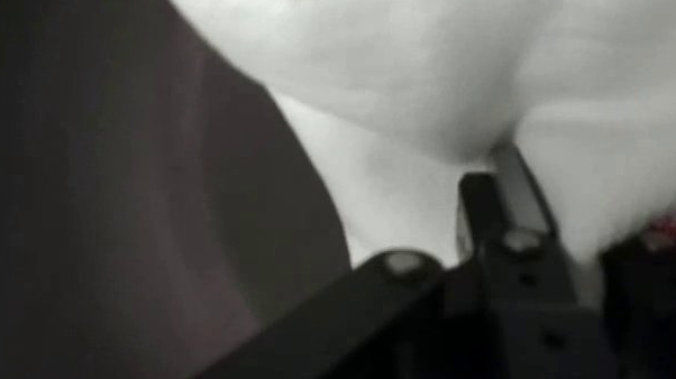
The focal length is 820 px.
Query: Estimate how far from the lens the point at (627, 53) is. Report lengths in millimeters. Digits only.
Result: 140
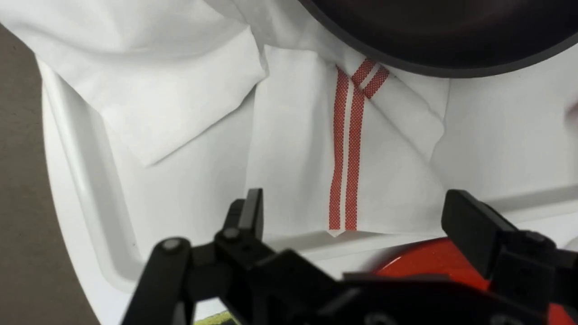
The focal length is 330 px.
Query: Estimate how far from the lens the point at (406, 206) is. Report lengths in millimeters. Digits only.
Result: 261
